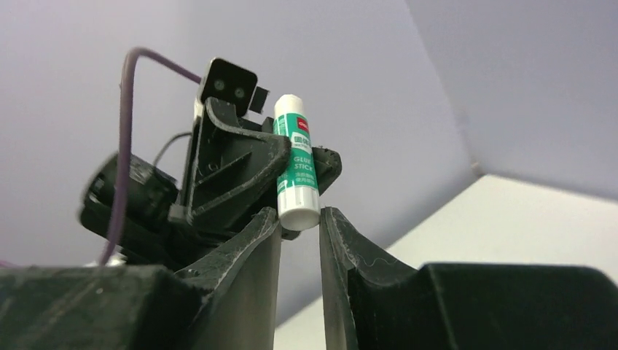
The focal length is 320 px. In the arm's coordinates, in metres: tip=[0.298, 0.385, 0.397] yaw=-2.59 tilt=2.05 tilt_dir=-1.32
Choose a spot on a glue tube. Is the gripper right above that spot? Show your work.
Glue tube: at (296, 181)
Where the gripper would land: (300, 213)
Error right in the picture ≈ 0.007 m
Error up in the picture ≈ -0.004 m
Picture right, in the arm's axes = (cos(yaw), sin(yaw)) = (cos(-2.59), sin(-2.59)) = (-0.852, -0.524)
Picture up, in the arm's axes = (-sin(yaw), cos(yaw)) = (0.524, -0.852)
Move = error right × picture right + error up × picture up = 0.007 × (-0.852, -0.524) + (-0.004) × (0.524, -0.852) = (-0.008, 0.000) m
Goal = tip + move = (0.298, 0.385) + (-0.008, 0.000) = (0.290, 0.385) m
Length of the move = √((-0.008)² + 0.000²) = 0.008 m
Lined up (within 0.02 m)? 0.008 < 0.02, so yes
